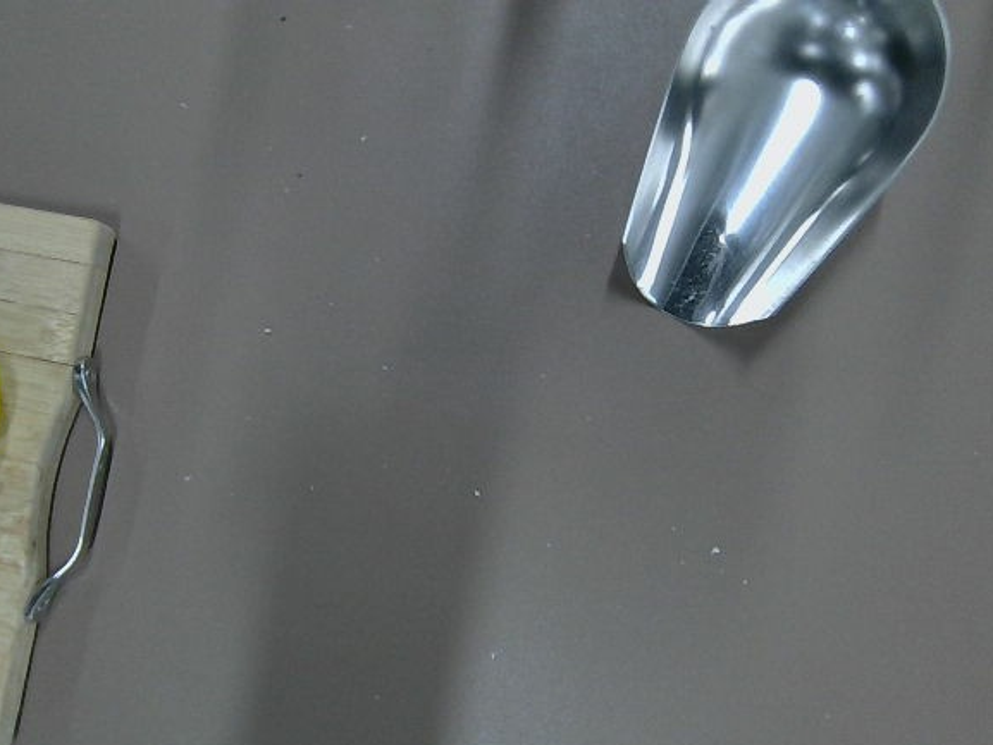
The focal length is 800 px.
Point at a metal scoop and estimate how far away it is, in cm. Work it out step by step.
Location: (801, 102)
Edge pixels: (663, 112), (886, 186)
Size in the image = √((886 - 663)² + (186 - 112)²) = 235 px
Actual size ≈ 9.1 cm
Depth = focal length × actual size / size in the image = 800 × 9.1 / 235 = 31.0 cm
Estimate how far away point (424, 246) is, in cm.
35.3
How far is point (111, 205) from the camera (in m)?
0.367
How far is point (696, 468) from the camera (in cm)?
33.9
